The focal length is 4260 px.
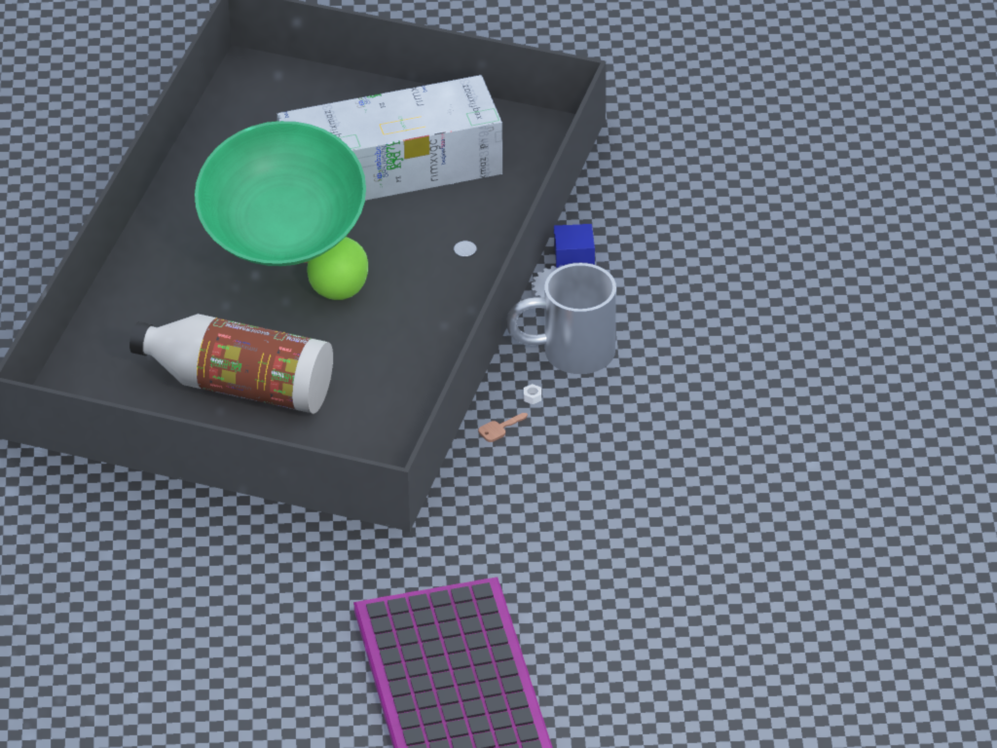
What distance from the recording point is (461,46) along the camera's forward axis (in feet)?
13.854

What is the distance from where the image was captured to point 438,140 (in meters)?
4.117

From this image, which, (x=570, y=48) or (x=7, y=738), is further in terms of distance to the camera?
(x=570, y=48)

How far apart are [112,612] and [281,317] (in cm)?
40.0

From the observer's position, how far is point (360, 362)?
3.977 metres

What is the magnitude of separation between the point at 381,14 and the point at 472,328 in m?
0.568

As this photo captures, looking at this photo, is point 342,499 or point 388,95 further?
point 388,95

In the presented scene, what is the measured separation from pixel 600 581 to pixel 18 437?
561mm

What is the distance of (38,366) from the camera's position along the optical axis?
396.5cm

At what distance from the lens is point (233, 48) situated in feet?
14.160

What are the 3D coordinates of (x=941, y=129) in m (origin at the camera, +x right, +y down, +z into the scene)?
(0.439, -0.242, 4.217)

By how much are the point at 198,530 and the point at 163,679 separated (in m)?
0.182

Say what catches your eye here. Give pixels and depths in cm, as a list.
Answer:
- bowl (280,193): 405.1 cm
- block (573,244): 406.3 cm

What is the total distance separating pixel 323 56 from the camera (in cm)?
429.0

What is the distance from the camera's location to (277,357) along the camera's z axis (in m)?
3.891

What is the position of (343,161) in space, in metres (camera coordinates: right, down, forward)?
(-0.147, -0.202, 4.034)

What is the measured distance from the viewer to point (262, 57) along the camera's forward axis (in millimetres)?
4304
